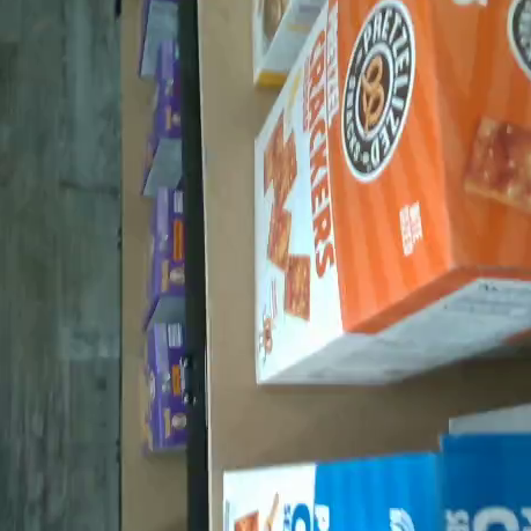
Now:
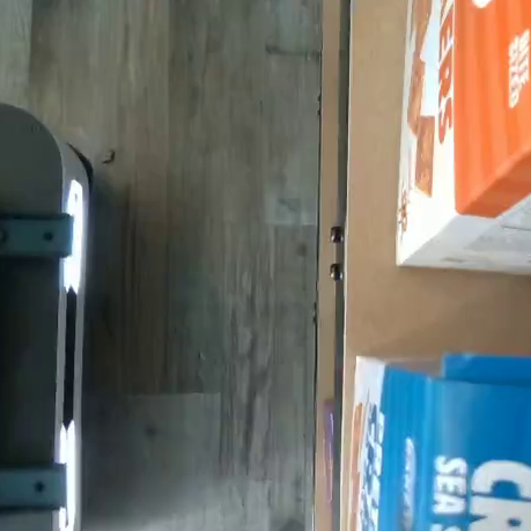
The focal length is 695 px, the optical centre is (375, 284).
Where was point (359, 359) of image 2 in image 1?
[230, 475]
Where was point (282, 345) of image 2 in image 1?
[79, 490]
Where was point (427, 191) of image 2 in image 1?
[303, 316]
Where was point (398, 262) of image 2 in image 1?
[259, 380]
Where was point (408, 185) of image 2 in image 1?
[273, 312]
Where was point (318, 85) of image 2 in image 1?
[117, 217]
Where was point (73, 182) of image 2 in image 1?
out of view
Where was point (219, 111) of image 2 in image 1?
[6, 244]
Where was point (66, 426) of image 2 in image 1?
out of view
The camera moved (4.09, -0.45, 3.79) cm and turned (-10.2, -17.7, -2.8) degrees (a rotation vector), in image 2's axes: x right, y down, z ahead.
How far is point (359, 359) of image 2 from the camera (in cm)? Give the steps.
Match in image 1: (230, 475)
Lens distortion: small
Without the rotation = (230, 475) rotated by (10.2, 17.7, 2.8) degrees = (443, 342)
Disparity in x = 443 − 359 = 84 px
Pixels from centre = 443 − 375 = 68 px
Depth = (focal length × move right − pixels from centre × move ahead) ÷ disparity = (695 × 4.09 − 68 × 3.79) ÷ 84 = (2842.55 − 257.72) ÷ 84 = 2584.83 ÷ 84 = 30.8 cm
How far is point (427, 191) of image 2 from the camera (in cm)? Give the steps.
Match in image 1: (303, 316)
Lens distortion: small
Without the rotation = (303, 316) rotated by (10.2, 17.7, 2.8) degrees = (522, 192)
Disparity in x = 522 − 427 = 95 px
Pixels from centre = 522 − 375 = 147 px
Depth = (focal length × move right − pixels from centre × move ahead) ÷ disparity = (695 × 4.09 − 147 × 3.79) ÷ 95 = (2842.55 − 557.13) ÷ 95 = 2285.42 ÷ 95 = 24.1 cm
